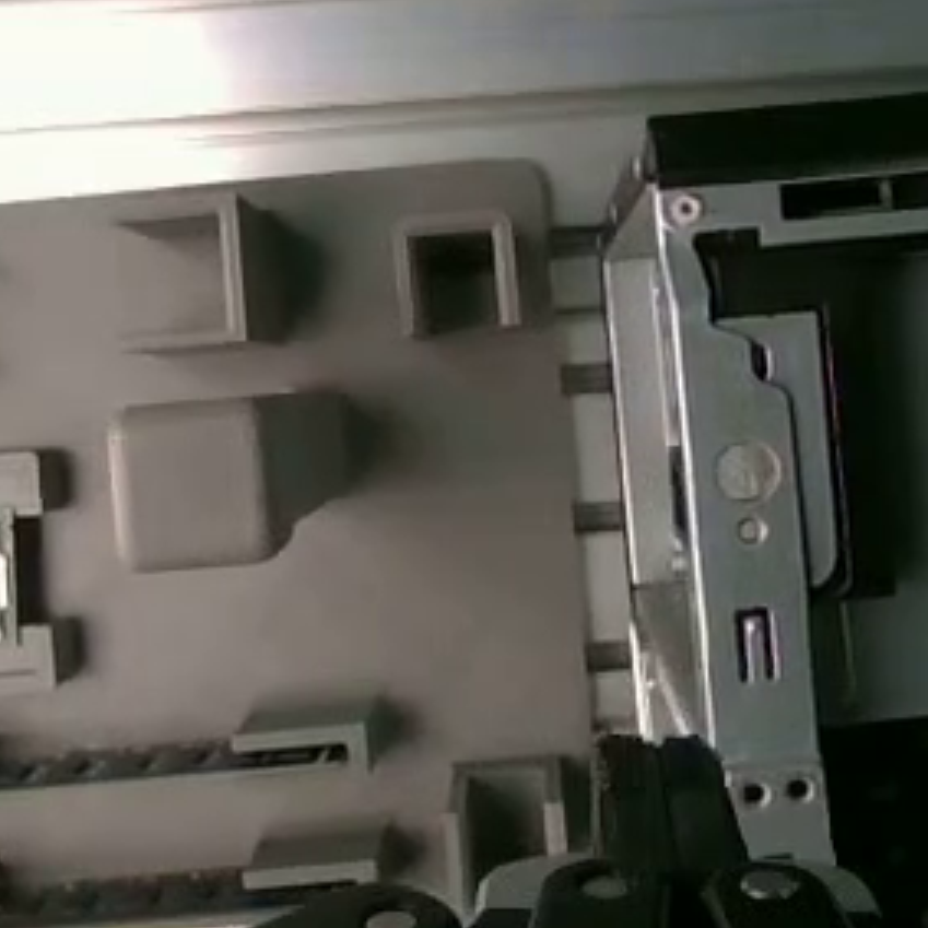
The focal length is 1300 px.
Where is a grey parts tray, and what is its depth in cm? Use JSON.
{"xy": [185, 483], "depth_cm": 22.7}
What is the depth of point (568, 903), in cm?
10.9
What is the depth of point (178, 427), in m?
0.23
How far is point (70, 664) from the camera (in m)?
0.36
